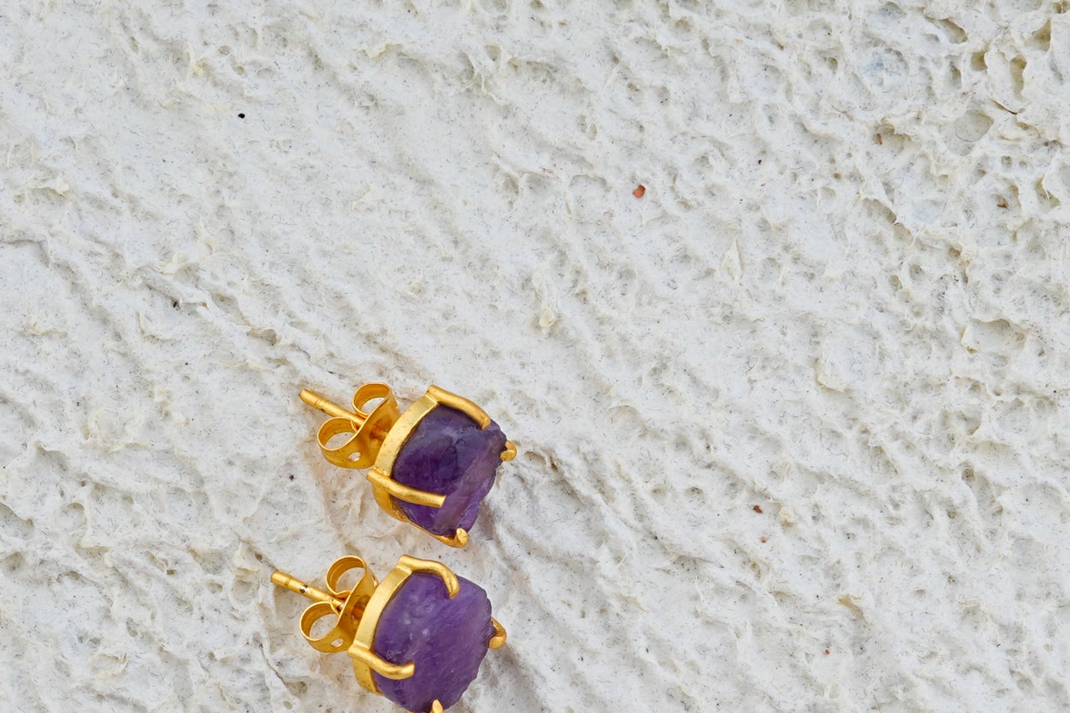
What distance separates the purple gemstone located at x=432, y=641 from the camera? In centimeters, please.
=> 13.4
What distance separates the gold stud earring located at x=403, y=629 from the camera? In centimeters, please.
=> 13.4
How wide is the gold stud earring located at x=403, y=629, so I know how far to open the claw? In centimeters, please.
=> 0.9
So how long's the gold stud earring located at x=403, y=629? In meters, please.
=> 0.015
